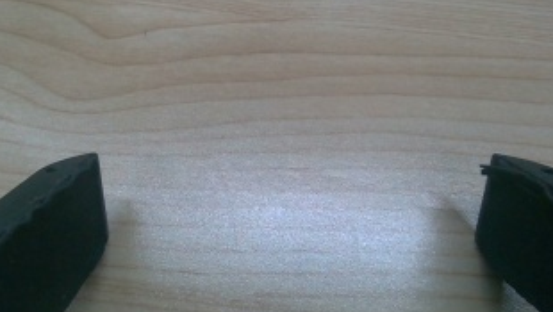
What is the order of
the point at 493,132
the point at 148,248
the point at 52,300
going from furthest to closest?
the point at 493,132 → the point at 148,248 → the point at 52,300

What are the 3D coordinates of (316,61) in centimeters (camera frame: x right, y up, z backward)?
(1.3, 3.1, -12.6)

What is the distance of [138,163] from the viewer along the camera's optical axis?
10.8 centimetres

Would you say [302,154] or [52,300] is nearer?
[52,300]

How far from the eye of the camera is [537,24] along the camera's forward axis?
13.8 centimetres

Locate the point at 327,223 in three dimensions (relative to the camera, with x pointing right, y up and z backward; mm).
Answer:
(13, -18, -104)

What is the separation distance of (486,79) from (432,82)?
0.059ft

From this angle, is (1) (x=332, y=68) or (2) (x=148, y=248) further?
(1) (x=332, y=68)

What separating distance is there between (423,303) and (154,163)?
79 millimetres

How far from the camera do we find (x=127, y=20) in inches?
5.11

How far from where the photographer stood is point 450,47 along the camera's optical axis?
132 mm

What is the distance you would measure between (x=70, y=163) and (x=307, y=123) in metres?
0.066

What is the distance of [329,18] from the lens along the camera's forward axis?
13.5 cm

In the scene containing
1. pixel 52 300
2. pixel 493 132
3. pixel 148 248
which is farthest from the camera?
pixel 493 132

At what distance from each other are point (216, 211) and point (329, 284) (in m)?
0.034

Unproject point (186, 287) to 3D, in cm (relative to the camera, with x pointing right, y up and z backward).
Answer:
(-2.2, -3.2, -9.5)

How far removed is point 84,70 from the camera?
4.72 inches

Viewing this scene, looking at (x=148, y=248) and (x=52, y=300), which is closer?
(x=52, y=300)

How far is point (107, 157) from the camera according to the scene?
10.7 centimetres

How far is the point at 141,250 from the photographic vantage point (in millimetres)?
98

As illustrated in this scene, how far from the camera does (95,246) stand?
0.083m

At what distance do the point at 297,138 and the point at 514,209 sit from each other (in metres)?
0.056

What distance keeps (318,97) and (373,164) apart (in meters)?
0.027
